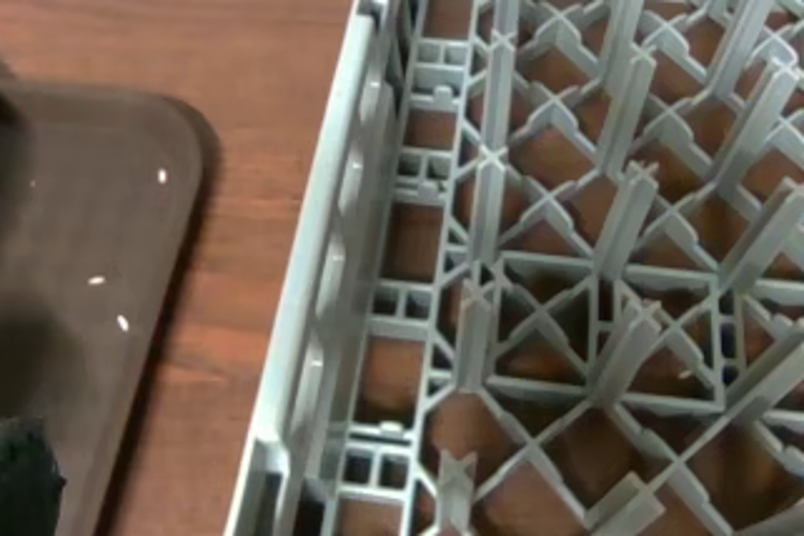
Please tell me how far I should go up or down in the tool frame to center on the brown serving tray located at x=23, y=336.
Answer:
13.0 centimetres down
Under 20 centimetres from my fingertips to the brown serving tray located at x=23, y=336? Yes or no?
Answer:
no
